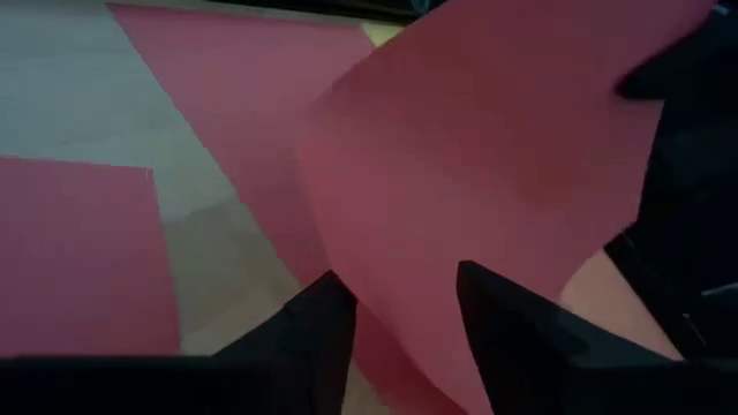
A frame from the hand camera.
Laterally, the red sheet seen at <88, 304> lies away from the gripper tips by 104 millimeters to the left.
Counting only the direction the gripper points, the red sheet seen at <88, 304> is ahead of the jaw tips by 7 millimeters.
